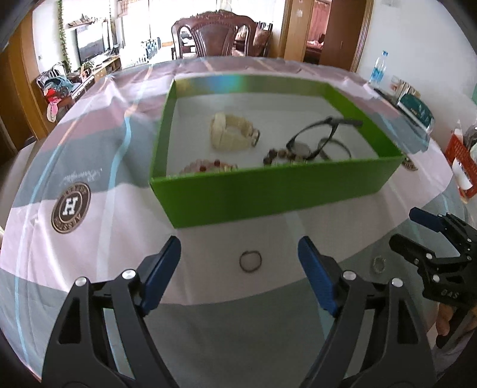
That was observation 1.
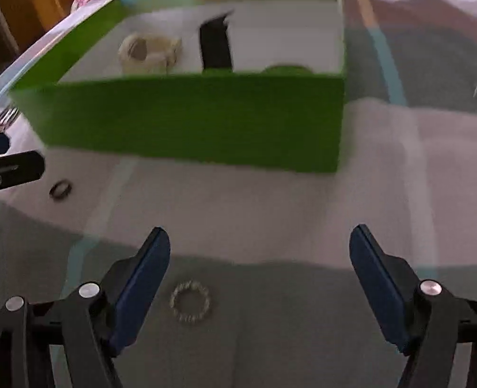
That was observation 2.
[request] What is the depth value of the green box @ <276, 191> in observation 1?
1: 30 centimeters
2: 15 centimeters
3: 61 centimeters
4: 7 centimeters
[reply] 2
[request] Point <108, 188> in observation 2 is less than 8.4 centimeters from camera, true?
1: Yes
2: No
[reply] 2
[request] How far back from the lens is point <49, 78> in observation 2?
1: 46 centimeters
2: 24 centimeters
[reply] 2
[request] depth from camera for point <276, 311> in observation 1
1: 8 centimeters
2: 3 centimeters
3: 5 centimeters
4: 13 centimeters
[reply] 4
